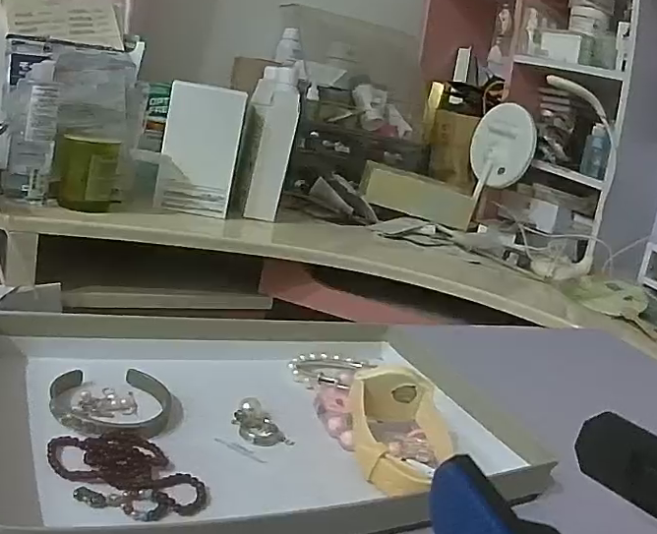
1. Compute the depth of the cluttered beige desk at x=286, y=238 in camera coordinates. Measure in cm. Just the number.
85.6
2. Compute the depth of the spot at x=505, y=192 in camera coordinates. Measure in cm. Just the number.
118.6
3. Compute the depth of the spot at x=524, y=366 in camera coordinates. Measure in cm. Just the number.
54.1
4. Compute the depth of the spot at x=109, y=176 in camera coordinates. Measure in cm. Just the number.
73.6
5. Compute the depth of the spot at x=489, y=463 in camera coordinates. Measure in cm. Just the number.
35.1
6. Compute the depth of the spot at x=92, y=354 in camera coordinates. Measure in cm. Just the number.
35.4
